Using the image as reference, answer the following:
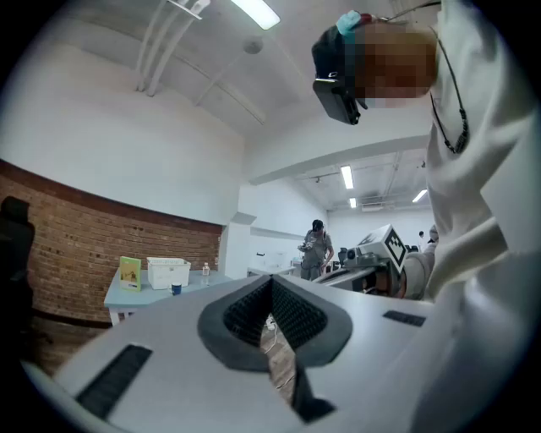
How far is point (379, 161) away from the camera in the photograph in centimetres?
260.6

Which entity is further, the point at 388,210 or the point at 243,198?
the point at 388,210

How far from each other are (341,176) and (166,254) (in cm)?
431.3

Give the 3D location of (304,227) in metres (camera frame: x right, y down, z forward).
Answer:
(1.062, 0.414, 4.101)

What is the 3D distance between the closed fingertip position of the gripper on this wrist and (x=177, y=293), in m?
1.137

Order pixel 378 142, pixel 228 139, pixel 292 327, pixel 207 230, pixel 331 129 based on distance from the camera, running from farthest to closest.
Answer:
pixel 228 139 > pixel 207 230 > pixel 331 129 > pixel 378 142 > pixel 292 327

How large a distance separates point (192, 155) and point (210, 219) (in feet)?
3.055

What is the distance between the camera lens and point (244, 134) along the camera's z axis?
2.255 metres

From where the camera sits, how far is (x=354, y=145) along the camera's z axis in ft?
3.794

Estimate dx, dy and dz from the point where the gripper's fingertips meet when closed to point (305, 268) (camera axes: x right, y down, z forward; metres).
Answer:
(0.621, 0.977, 2.163)

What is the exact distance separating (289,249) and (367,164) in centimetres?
318.8

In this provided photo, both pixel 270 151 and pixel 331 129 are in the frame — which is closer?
pixel 331 129

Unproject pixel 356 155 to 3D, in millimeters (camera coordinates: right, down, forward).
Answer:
(992, -705, 1269)

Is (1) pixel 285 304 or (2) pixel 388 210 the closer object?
(1) pixel 285 304

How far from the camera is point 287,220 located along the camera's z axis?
3299 millimetres

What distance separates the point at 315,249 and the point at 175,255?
2.205 meters

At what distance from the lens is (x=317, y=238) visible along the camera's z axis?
2.254 meters

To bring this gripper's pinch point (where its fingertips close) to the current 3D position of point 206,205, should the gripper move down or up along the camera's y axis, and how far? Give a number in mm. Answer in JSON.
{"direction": "up", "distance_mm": 173}

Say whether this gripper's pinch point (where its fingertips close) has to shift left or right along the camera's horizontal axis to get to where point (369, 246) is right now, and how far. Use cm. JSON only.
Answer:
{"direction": "right", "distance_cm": 16.9}

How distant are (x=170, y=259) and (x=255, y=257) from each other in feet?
5.239

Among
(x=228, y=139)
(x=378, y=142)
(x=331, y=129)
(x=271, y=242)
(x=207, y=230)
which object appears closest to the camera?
(x=378, y=142)

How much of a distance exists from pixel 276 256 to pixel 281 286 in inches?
117.11

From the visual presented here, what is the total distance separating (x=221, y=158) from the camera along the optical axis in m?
1.878

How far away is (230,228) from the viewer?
6.153ft

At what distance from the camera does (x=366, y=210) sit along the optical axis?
511.5cm

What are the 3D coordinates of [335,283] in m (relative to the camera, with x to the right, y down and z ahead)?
(0.087, 0.096, 0.153)

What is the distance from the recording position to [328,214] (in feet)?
20.568
